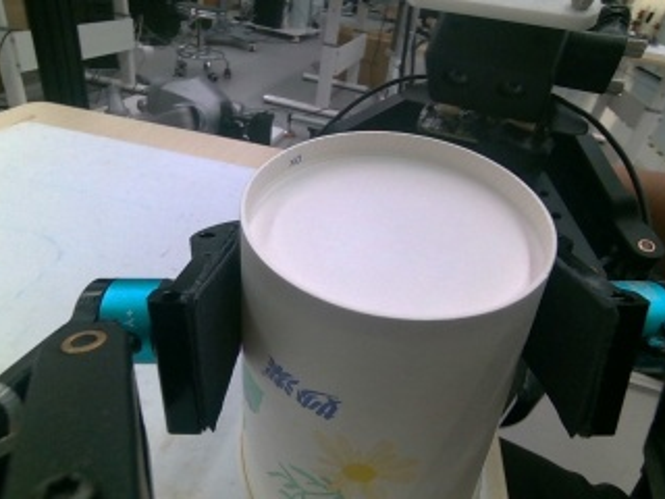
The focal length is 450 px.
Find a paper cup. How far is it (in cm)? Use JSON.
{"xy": [400, 233], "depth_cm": 8.8}
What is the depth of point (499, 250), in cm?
8.5
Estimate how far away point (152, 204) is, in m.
0.408
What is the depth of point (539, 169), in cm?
15.9
